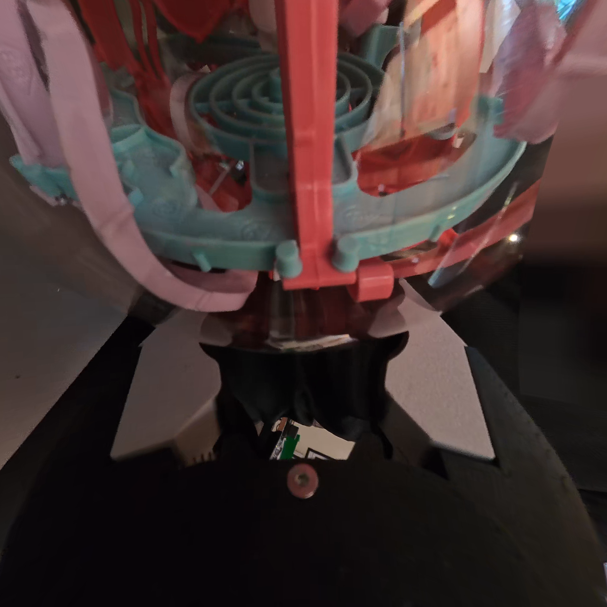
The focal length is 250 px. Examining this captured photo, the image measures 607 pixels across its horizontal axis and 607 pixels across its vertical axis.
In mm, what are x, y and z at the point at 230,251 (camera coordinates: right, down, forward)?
(-14, -10, 50)

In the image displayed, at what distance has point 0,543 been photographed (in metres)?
0.119

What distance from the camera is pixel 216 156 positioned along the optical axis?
5.2cm

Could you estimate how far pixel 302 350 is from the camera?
87mm

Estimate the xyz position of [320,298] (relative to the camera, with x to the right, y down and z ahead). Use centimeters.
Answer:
(0.4, -0.1, 6.7)

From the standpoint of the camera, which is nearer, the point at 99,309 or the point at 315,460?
the point at 315,460

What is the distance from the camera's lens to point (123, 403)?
68mm

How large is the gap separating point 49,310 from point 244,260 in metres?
0.123

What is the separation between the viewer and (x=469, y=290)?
2.91 inches

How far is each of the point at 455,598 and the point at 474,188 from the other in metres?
0.070

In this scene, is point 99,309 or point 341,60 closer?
point 341,60

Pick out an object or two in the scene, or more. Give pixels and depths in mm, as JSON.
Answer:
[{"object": "maze ball", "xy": [309, 164], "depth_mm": 38}]

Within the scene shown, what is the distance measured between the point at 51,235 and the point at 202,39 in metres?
0.065

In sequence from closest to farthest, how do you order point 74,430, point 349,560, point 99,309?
point 349,560
point 74,430
point 99,309

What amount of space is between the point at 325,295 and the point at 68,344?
142mm

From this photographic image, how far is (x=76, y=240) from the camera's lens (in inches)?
2.59

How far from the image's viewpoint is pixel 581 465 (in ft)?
0.677

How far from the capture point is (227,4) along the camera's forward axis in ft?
0.156
